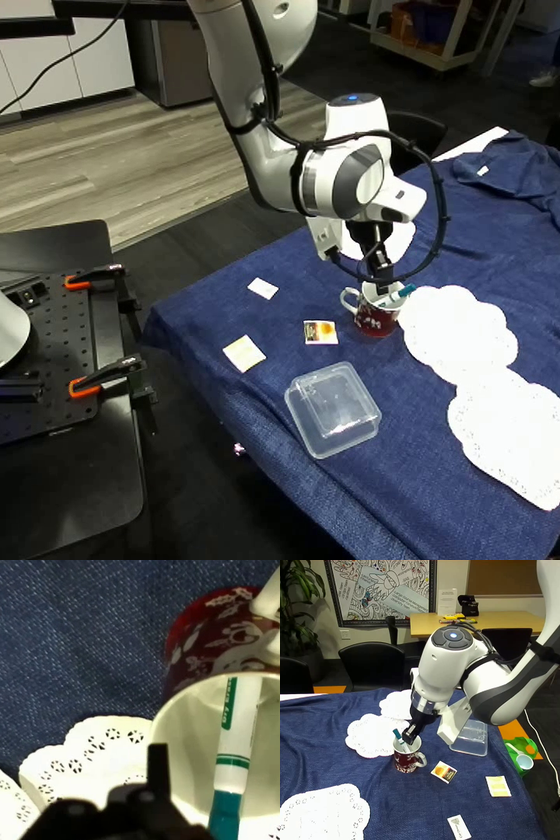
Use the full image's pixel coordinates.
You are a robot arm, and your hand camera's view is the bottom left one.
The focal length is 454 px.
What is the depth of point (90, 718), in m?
0.32
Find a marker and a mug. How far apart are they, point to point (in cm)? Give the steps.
Marker: pixel (240, 735), depth ~ 22.4 cm
Mug: pixel (209, 643), depth ~ 21.1 cm
Gap across the image ~ 4.6 cm
Depth gap = 22.4 - 21.1 = 1.3 cm
Total distance = sqrt(gap across the image**2 + depth gap**2) = sqrt(4.6**2 + 1.3**2) = 4.8 cm
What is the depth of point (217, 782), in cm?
22.9
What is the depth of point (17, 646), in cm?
29.1
